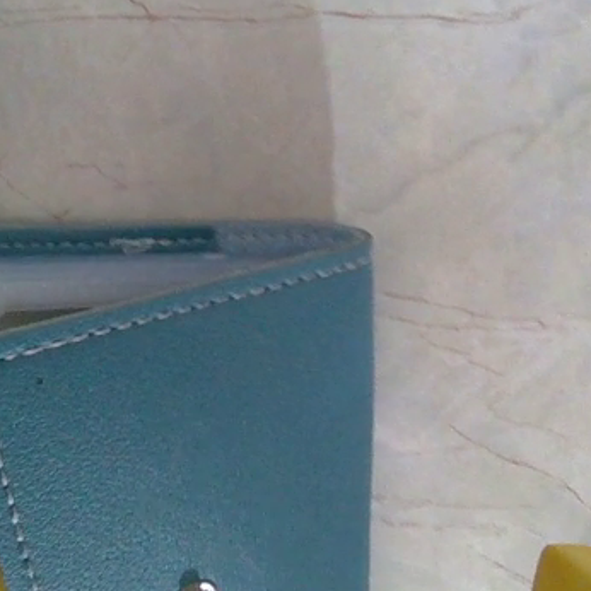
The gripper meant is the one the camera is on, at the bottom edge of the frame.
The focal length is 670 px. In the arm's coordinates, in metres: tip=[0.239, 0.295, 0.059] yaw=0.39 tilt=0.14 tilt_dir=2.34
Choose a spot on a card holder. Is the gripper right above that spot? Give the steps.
Card holder: at (216, 431)
Going straight down, the gripper lands at: (274, 509)
Offset right in the image ≈ -0.007 m
Offset up in the image ≈ 0.016 m
Image right, in the arm's axes = (cos(yaw), sin(yaw)) = (cos(0.39), sin(0.39)) = (0.925, 0.380)
Image up, in the arm's axes = (-sin(yaw), cos(yaw)) = (-0.380, 0.925)
Move = offset right · image right + offset up · image up = -0.007 · (0.925, 0.380) + 0.016 · (-0.380, 0.925) = (-0.013, 0.012) m
Target = tip + move = (0.239, 0.295) + (-0.013, 0.012) = (0.226, 0.307) m
Distance to move = √((-0.013)² + 0.012²) = 0.018 m
Lined up (within 0.02 m)? 0.018 < 0.02, so yes
